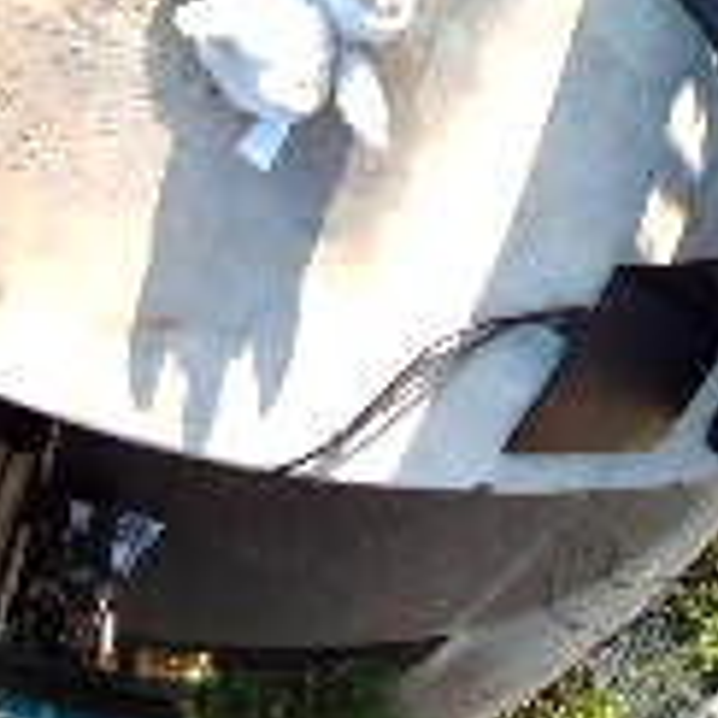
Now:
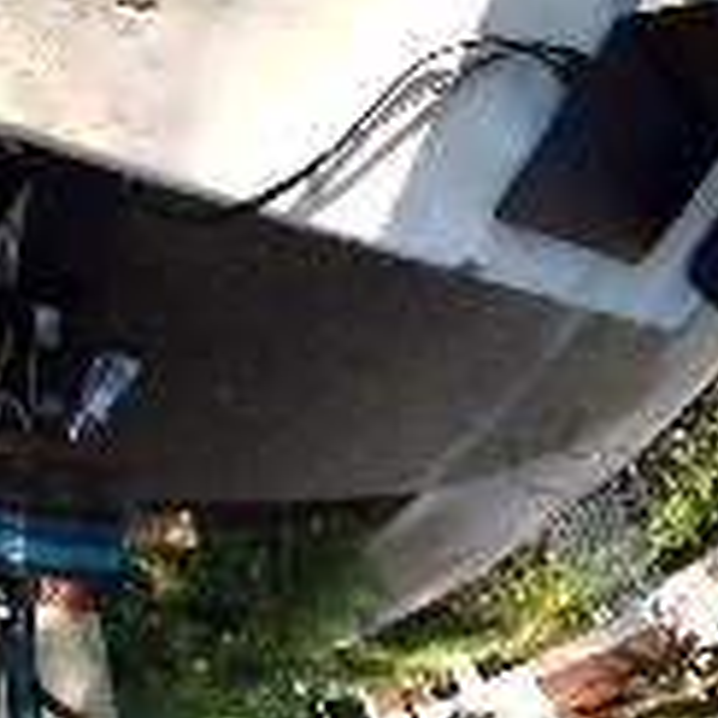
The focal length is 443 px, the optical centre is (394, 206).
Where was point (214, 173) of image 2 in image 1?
[238, 453]
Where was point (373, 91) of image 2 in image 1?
[379, 382]
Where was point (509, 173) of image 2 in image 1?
[513, 418]
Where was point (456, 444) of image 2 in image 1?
[489, 586]
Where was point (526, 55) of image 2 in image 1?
[525, 325]
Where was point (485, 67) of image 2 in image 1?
[485, 343]
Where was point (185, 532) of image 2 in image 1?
[203, 674]
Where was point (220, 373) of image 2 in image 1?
[244, 537]
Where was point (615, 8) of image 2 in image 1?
[613, 257]
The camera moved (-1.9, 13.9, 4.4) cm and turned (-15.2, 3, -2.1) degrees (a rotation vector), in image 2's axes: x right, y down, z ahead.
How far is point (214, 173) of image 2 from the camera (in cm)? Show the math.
Match in image 1: (238, 453)
Lens distortion: too large to triangulate
Depth by eye ≈ 34.2 cm
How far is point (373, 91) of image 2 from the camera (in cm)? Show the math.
Match in image 1: (379, 382)
Lens distortion: small
Without the rotation = (379, 382) rotated by (15.2, -3, 2.1) degrees = (353, 256)
Shift in y = 256 - 91 = 165 px
Pixels from centre = 256 - 206 = 50 px
Depth = (focal length × move down - pixels from centre × move ahead) / shift = (443 × 13.9 - 50 × 4.4) / 165 = (6157.7 - 220) / 165 = 5937.7 / 165 = 36.0 cm
